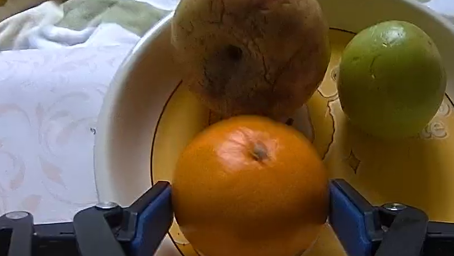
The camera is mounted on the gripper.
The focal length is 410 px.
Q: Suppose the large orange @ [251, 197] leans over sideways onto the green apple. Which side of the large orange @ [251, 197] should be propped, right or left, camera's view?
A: right
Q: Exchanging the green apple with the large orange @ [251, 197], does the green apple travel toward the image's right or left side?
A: left
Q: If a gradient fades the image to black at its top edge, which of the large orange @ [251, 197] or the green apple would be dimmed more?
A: the green apple
